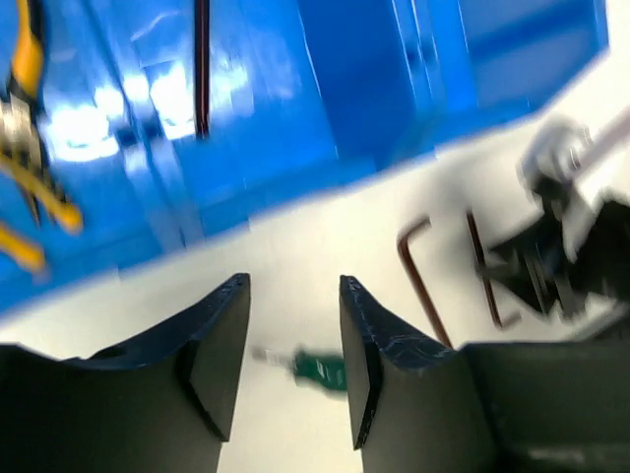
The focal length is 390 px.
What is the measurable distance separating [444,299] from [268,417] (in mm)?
202

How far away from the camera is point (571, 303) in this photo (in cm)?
28.7

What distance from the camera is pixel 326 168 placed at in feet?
0.902

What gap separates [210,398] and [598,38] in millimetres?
321

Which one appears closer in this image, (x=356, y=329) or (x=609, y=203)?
(x=356, y=329)

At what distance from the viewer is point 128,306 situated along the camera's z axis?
0.279 meters

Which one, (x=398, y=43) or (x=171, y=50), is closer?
(x=398, y=43)

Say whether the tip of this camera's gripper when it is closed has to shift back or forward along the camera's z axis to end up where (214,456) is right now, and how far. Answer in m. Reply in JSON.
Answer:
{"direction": "back", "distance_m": 0.053}

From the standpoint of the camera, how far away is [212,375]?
9.4 centimetres

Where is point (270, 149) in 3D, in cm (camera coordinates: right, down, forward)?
(-2.9, -6.9, 29.5)

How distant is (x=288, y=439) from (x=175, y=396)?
31.5 centimetres

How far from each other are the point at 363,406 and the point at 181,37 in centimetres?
26.9

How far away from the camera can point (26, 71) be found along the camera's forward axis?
0.742 ft

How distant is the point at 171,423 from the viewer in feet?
0.224

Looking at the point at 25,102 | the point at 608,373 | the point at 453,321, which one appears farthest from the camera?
the point at 453,321

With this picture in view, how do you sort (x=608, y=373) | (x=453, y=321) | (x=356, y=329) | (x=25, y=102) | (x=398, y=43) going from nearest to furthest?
(x=608, y=373)
(x=356, y=329)
(x=398, y=43)
(x=25, y=102)
(x=453, y=321)

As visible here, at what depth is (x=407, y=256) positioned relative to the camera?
0.358 m

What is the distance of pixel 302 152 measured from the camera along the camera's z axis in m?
0.305

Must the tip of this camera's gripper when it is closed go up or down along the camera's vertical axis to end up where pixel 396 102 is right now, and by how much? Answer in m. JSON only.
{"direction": "up", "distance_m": 0.098}

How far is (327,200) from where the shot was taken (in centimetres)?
32.3

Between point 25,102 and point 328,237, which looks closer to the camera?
point 25,102

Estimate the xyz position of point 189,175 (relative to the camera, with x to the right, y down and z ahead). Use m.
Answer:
(-0.085, -0.046, 0.276)

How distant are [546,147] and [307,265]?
0.190 meters

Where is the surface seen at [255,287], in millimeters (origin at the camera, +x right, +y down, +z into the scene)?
(-42, 38, 312)

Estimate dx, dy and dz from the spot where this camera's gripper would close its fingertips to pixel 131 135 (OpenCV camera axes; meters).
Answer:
(-0.070, -0.061, 0.015)

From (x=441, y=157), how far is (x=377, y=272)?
0.123 metres

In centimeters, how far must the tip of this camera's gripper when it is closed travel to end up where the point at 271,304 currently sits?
17.5
